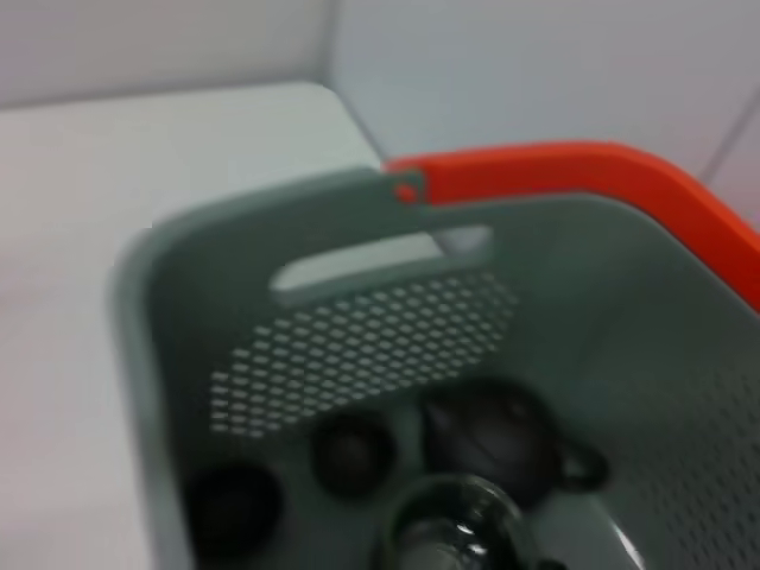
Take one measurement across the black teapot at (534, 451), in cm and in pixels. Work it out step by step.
Physical size ≈ 11.7 cm
Opposite edges: (420, 405), (605, 481)
Size in pixels = √((605 − 420)² + (481 − 405)²) = 200 px
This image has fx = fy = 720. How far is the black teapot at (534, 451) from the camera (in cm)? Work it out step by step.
Depth = focal length × physical size / size in pixels = 720 × 11.7 / 200 = 42.1 cm
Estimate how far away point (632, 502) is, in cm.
40.7
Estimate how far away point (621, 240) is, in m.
0.352
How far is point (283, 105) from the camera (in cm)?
64.6
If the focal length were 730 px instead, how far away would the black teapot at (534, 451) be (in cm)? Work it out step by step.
Depth = focal length × physical size / size in pixels = 730 × 11.7 / 200 = 42.7 cm
